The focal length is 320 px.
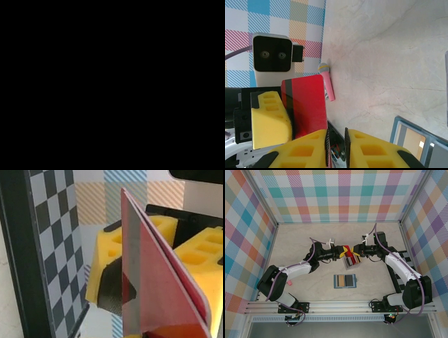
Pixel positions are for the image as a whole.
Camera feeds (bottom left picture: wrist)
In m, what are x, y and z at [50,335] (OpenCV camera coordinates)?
(-0.088, 0.119, 0.508)

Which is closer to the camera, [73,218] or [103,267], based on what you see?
[103,267]

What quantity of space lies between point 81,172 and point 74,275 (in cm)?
21.2

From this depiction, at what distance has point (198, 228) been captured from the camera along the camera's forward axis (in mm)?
171

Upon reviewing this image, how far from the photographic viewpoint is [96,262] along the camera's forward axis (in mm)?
131

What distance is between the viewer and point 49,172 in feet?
1.602

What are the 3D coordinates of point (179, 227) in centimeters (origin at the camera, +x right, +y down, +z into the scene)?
(3.7, -1.4, 17.2)

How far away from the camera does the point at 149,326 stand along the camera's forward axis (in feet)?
0.274

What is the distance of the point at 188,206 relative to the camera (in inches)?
7.48

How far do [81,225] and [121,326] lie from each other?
0.792ft

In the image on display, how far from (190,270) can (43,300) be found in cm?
39.3

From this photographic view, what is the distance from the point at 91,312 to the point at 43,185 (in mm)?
360

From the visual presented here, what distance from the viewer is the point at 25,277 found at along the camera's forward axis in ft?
1.563

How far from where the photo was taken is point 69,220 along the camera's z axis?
573 mm

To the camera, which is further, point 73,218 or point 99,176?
point 99,176

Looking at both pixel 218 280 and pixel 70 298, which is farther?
pixel 70 298

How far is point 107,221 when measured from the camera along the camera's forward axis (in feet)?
2.243

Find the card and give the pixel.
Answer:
(165, 305)
